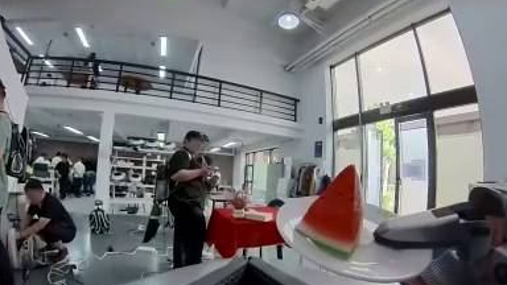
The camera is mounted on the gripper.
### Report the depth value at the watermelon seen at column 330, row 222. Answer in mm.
147 mm

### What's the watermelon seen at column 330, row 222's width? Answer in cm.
3.9 cm

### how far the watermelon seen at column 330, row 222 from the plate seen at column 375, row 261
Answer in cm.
4.5 cm

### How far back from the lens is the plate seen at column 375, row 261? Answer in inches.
4.7 in

